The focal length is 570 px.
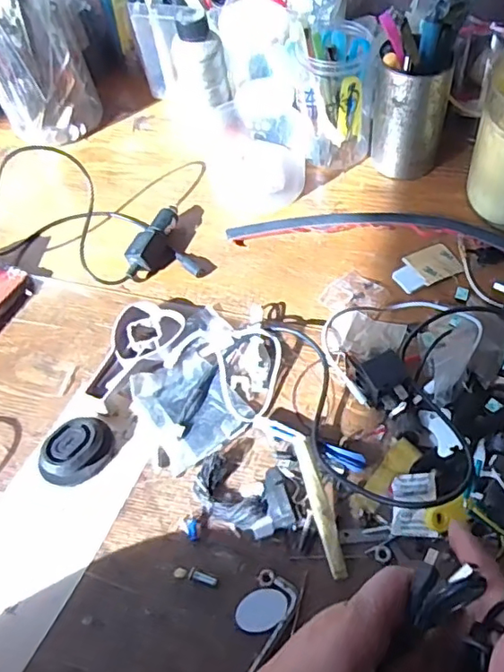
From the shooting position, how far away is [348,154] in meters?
0.56

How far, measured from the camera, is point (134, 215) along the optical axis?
570 millimetres

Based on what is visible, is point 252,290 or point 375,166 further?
point 375,166

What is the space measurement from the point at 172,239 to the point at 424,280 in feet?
0.76

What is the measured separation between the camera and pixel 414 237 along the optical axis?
0.50 meters

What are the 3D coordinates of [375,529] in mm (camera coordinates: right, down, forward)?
(80, 124, 363)

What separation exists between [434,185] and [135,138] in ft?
1.06

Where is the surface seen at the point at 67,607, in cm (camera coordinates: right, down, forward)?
(-10.9, 16.2, 35.9)

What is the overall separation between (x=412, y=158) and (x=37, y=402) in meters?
0.39

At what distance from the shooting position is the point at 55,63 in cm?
57.4

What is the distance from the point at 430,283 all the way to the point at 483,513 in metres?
0.20

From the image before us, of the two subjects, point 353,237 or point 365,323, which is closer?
point 365,323

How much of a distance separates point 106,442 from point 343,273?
0.23m

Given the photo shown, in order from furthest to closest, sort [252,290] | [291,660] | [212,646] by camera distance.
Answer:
1. [252,290]
2. [212,646]
3. [291,660]

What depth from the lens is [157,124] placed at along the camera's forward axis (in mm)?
630

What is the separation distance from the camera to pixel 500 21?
0.50 metres

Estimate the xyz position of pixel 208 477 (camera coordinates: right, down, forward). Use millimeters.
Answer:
(-28, 95, 390)

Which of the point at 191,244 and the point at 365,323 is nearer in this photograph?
the point at 365,323

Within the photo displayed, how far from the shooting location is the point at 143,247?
0.51m

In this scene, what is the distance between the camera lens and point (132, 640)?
34.0 cm

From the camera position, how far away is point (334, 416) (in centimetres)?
41.7

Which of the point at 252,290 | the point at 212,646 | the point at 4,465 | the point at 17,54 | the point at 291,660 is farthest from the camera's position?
the point at 17,54

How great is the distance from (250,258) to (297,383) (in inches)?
5.40
